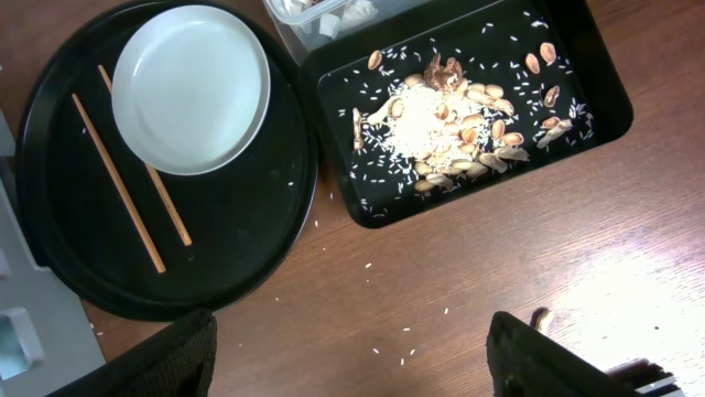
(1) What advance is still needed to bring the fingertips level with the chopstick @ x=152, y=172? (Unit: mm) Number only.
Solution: 311
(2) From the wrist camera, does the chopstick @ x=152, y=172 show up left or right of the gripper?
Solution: left
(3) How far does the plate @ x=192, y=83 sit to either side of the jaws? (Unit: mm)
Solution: left 183
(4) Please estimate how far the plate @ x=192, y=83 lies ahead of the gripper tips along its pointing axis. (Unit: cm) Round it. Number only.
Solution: 35
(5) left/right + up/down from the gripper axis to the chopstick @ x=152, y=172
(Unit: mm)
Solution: left 229; down 72
